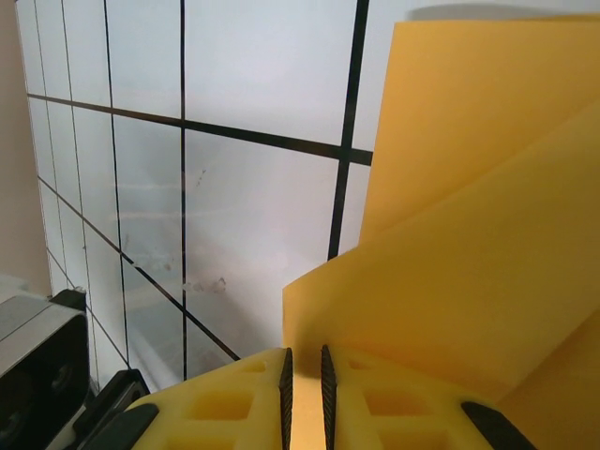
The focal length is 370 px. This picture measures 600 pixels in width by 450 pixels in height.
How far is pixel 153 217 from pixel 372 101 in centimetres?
16.2

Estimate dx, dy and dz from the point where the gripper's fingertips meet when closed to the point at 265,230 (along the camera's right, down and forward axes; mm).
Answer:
(-15, -34, 47)

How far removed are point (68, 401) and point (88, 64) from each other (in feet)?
0.779

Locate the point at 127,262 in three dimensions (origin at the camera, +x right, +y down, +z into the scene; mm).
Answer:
(-125, 24, 266)

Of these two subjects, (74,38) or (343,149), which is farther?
(74,38)

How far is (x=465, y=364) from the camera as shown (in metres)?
0.077

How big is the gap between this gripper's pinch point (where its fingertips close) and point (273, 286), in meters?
0.052

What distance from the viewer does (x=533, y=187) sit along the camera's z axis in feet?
0.215

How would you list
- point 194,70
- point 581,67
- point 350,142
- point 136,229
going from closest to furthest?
point 581,67 < point 350,142 < point 194,70 < point 136,229

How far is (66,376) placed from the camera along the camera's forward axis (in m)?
0.119

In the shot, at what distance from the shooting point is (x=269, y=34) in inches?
4.81

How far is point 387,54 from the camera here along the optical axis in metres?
0.092

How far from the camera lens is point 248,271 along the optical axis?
152mm

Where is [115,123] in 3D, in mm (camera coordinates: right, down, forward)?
(-120, -69, 240)

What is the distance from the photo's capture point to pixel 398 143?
0.088m

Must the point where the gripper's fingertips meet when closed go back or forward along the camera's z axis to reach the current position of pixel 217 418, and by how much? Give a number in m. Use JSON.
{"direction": "back", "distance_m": 0.023}

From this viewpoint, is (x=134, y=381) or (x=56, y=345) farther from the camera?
(x=134, y=381)

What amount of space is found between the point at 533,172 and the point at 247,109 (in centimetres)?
10.0

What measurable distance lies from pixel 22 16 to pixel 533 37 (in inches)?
20.57

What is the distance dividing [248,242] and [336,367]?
8.1 centimetres

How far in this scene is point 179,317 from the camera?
0.211 metres

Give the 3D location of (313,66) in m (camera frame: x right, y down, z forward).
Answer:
(0.004, -0.049, 0.110)

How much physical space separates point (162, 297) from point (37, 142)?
1.191 feet

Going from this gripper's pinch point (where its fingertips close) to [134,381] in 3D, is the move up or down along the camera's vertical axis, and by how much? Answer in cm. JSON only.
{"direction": "down", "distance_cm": 3.9}

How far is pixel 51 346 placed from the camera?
0.108 m

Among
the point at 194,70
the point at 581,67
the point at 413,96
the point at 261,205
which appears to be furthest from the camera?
the point at 194,70

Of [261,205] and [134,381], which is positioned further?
[134,381]
